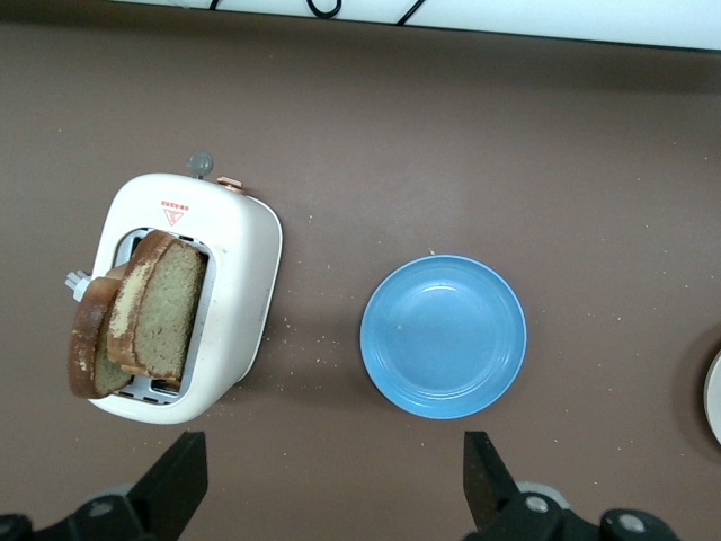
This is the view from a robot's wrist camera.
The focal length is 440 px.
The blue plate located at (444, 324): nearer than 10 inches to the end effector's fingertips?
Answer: no
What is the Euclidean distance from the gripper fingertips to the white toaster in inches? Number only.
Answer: 10.1
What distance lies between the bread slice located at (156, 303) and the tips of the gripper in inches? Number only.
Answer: 8.3
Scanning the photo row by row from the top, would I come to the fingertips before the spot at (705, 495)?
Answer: yes
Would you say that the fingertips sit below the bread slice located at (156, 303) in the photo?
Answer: yes
